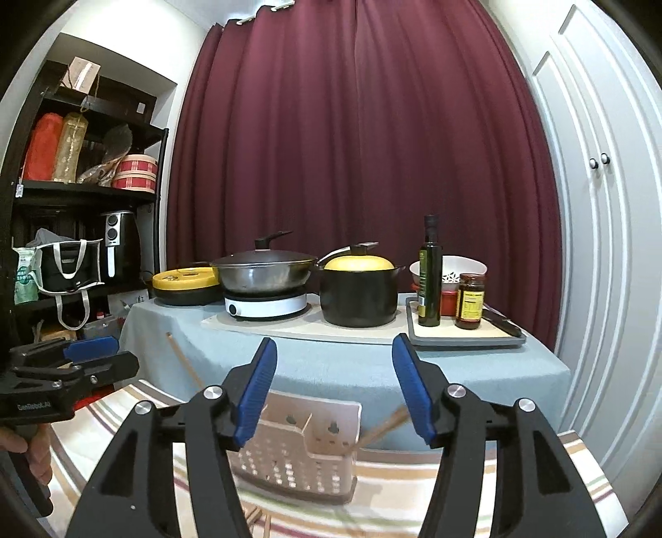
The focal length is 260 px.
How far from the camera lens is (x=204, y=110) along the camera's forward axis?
3.267ft

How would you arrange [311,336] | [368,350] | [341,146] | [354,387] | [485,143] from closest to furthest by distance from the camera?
[354,387], [368,350], [311,336], [485,143], [341,146]

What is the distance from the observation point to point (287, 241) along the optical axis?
1065 mm

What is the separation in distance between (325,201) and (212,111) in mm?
826

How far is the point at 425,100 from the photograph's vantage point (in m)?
0.823

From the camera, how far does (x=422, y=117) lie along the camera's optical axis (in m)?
0.841

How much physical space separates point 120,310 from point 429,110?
1.549 m

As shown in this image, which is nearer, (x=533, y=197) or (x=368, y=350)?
(x=368, y=350)

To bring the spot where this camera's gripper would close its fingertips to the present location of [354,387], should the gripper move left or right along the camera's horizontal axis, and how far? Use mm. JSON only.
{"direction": "right", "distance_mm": 37}

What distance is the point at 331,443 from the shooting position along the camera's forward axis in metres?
0.285

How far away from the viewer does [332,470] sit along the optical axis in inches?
9.12

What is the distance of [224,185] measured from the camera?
43.01 inches

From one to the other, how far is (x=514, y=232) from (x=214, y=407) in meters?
1.003

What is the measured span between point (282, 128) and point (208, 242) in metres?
0.650

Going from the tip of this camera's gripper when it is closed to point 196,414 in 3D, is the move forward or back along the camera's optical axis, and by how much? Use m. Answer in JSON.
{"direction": "back", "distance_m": 0.060}

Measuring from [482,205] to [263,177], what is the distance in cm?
92.7

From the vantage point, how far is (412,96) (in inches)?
32.40

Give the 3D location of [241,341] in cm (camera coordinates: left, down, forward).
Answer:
(23.2, 15.5, 59.2)

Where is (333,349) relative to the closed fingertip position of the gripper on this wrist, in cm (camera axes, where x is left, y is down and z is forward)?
(0.4, 12.0, 42.4)

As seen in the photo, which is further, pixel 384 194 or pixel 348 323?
pixel 384 194

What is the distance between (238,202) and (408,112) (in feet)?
2.709

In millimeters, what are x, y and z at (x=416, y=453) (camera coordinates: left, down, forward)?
(-134, 287, 332)

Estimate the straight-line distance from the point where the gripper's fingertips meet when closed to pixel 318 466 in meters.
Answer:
0.206

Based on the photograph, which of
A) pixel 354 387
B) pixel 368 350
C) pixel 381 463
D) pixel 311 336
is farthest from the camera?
pixel 311 336

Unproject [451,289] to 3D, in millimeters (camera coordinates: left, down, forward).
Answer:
(-302, 27, 610)

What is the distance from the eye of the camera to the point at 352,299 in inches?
24.70

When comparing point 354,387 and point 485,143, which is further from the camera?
point 485,143
